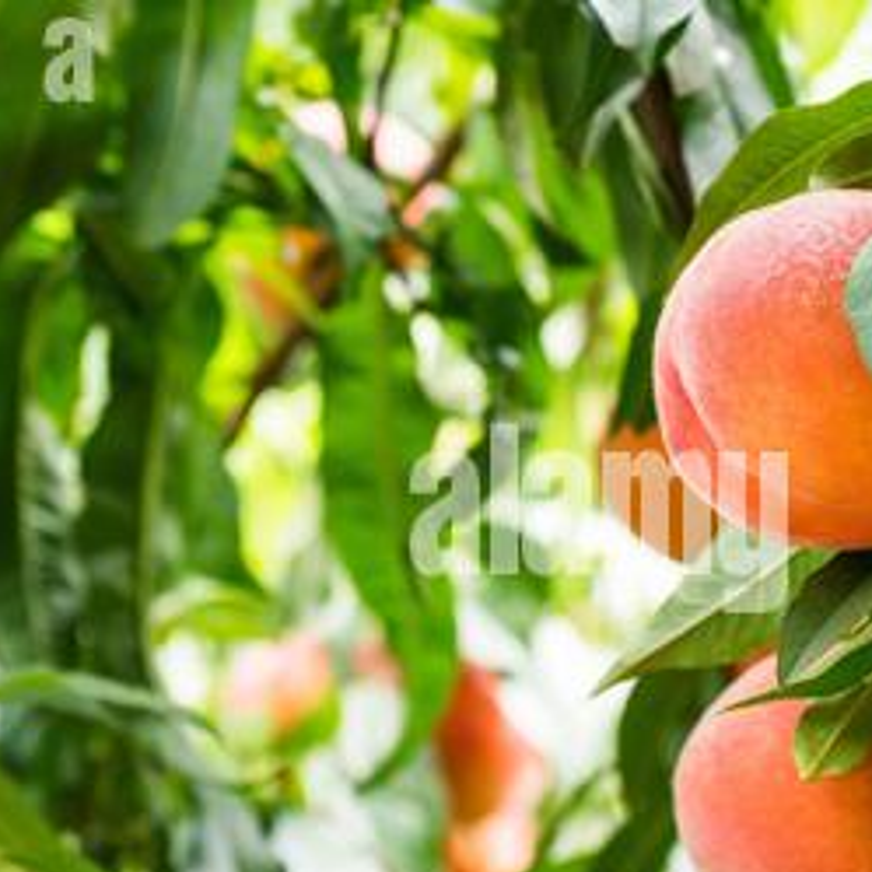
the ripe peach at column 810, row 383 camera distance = 66.2 centimeters
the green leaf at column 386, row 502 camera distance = 93.4 centimeters
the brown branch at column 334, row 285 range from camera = 102.4 centimeters
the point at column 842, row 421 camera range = 66.1 centimeters
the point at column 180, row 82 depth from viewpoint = 86.3 centimeters
